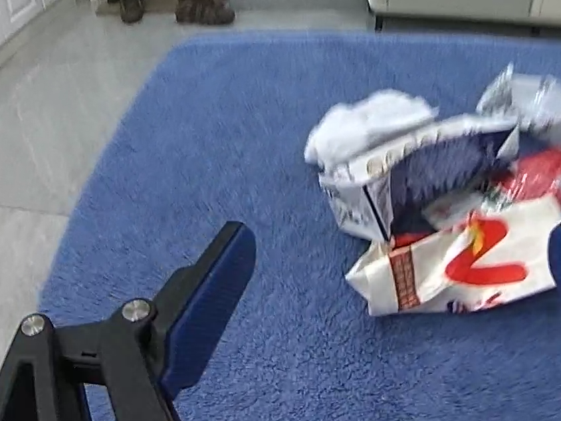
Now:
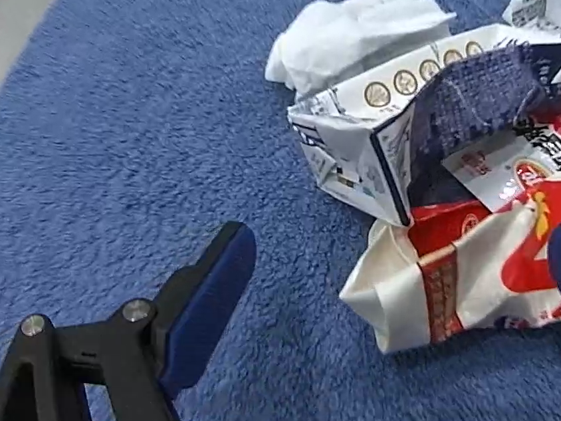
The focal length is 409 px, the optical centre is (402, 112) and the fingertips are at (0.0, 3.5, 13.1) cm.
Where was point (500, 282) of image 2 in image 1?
[444, 274]
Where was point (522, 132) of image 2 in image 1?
[478, 190]
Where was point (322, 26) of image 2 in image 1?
[342, 124]
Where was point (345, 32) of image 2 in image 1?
[357, 128]
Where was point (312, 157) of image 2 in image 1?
[334, 207]
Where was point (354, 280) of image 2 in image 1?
[355, 269]
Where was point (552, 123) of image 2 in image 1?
[501, 184]
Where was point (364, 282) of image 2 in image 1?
[360, 269]
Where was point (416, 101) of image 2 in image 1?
[392, 170]
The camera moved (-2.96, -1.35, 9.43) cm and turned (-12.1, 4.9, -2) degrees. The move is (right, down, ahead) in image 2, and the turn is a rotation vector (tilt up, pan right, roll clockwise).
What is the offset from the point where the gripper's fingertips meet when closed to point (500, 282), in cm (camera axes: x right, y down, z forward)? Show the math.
Match in image 1: (444, 274)
Lens distortion: large, but it mostly cancels out here
Without the rotation = (444, 274) rotated by (12.1, -4.9, 2) degrees = (403, 181)
Shift in y = 181 - 282 = -101 px
Pixels from centre = 181 - 112 = 69 px
Depth = (focal length * move down - pixels from centre * move ahead) / shift = (409 * (-1.35) - 69 * 9.43) / (-101) = (-552.15 - 650.67) / (-101) = -1202.82 / (-101) = 11.9 cm
Right of the camera ≈ 3.1 cm
Down from the camera ≈ 5.4 cm
From the fingertips = (right, down, depth) - fingertips = (3.1, 5.4, 11.9) - (0.0, 3.5, 13.1) = (3.1, 1.9, -1.2) cm
Between the fingers? maybe
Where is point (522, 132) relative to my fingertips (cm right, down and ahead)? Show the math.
Match in image 1: (478, 190)
Lens distortion: small
Without the rotation = (478, 190) rotated by (12.1, -4.9, 2) degrees = (440, 104)
Shift in x = 440 - 522 = -82 px
Pixels from centre = 440 - 402 = 38 px
Depth = (focal length * move right - pixels from centre * move ahead) / shift = (409 * (-2.96) - 38 * 9.43) / (-82) = (-1210.64 - 358.34) / (-82) = -1568.98 / (-82) = 19.1 cm
Right of the camera ≈ 5.8 cm
Down from the camera ≈ 0.9 cm
From the fingertips = (right, down, depth) - fingertips = (5.8, 0.9, 19.1) - (0.0, 3.5, 13.1) = (5.8, -2.6, 6.0) cm
Between the fingers? no
